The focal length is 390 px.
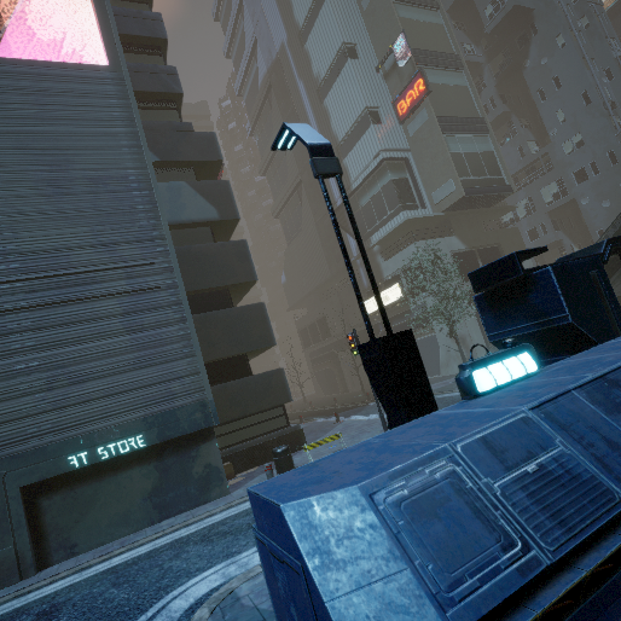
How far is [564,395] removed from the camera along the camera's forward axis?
3696 mm

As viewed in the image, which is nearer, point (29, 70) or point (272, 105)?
point (29, 70)

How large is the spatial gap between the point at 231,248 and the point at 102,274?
20.8 feet

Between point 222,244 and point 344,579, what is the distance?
52.2 feet

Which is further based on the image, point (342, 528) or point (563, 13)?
point (563, 13)

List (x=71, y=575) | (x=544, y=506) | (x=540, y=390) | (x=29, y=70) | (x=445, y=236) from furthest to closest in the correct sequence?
(x=445, y=236) → (x=29, y=70) → (x=71, y=575) → (x=540, y=390) → (x=544, y=506)

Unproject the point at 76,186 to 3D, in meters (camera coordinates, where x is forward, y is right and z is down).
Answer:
(12.15, -7.44, -3.91)

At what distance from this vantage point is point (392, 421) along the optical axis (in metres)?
5.15

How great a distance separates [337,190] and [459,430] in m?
35.5

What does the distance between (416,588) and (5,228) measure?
1351 centimetres

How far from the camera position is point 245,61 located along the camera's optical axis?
159 feet

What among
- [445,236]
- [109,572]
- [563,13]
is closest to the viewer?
[109,572]

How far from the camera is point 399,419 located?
5.01 metres

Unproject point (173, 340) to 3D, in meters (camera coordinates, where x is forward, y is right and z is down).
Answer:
(12.05, -4.37, 0.96)

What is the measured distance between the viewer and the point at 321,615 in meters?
2.33

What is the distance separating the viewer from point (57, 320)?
10.9m

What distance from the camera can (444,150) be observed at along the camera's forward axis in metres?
29.5

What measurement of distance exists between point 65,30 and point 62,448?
35401 millimetres

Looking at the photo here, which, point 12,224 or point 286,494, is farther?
point 12,224

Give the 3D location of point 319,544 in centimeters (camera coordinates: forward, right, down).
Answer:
(245, 6, 152)

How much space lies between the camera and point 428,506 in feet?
8.48

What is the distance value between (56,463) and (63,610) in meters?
4.15

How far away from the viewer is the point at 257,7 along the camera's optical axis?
43416 millimetres
